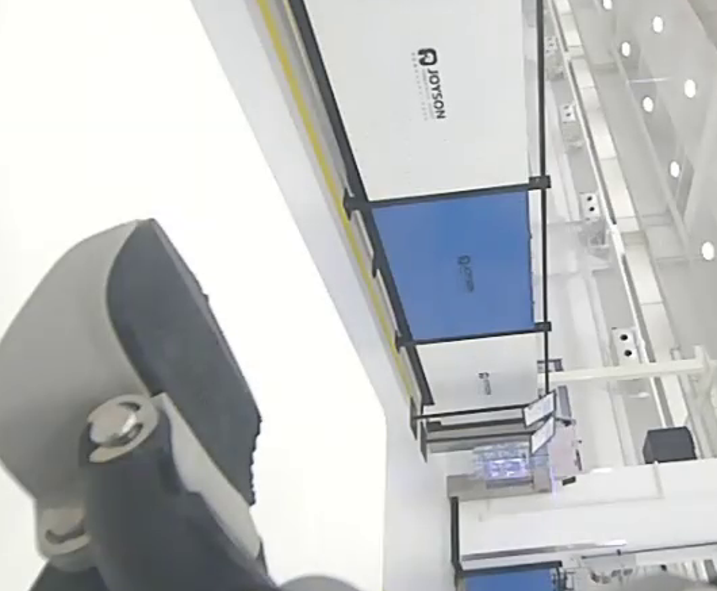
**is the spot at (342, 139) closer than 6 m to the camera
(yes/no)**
Yes.

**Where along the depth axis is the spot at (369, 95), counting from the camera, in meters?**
About 2.6 m from the camera.

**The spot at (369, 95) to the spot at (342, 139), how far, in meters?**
Looks like 0.3 m.

